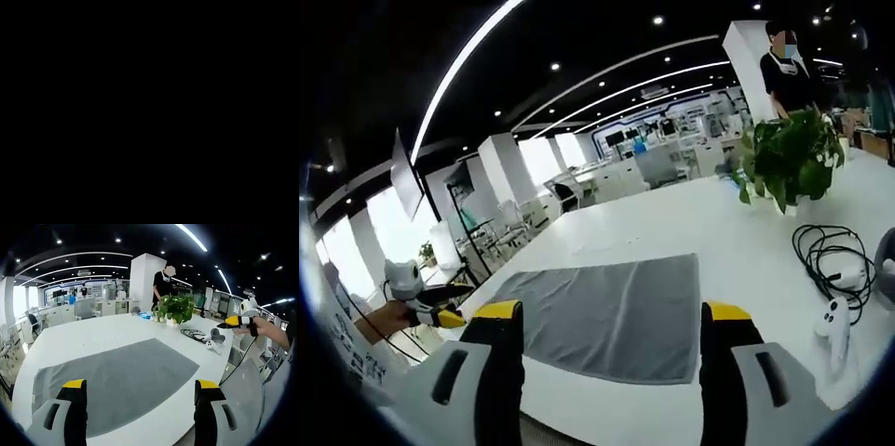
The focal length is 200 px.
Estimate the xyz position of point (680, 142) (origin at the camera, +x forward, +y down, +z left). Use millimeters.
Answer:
(2588, -1083, -1064)

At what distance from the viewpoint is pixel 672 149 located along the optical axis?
2.481m

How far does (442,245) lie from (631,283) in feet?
3.239

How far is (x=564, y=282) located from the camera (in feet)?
1.907

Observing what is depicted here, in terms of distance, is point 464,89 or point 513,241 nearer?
point 464,89

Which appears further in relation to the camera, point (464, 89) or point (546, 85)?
point (546, 85)

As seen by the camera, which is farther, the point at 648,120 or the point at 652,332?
the point at 648,120

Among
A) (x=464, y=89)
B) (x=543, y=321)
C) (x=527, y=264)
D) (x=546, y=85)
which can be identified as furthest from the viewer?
(x=546, y=85)

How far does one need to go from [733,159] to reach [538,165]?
539.0cm

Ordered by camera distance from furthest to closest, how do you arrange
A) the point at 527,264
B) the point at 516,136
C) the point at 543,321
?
the point at 516,136 > the point at 527,264 > the point at 543,321

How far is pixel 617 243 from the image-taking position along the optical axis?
2.300 ft

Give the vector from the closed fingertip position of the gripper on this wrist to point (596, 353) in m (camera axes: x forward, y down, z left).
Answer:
(0.177, 0.202, 0.031)

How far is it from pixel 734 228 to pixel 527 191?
4.792 meters

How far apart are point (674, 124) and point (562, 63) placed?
4.061 m

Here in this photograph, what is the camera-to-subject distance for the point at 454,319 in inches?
8.00

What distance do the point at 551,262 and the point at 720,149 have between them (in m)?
2.568

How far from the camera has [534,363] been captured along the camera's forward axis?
30.6 centimetres

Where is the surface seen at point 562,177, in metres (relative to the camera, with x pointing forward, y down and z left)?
(3.083, -0.629, 0.711)

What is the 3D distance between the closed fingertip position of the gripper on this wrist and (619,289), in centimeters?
36.0

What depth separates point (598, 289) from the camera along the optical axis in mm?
492

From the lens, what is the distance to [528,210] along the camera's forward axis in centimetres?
410.3

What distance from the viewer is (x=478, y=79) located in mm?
1966

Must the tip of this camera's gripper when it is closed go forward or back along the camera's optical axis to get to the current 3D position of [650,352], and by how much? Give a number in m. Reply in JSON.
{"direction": "forward", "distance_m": 0.145}

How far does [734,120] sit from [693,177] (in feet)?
4.601

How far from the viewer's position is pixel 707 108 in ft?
16.791

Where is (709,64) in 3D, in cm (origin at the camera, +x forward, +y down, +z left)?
(362.2, -418.3, -279.4)

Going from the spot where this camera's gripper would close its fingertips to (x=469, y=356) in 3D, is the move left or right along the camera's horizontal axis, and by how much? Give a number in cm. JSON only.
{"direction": "left", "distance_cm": 6.5}
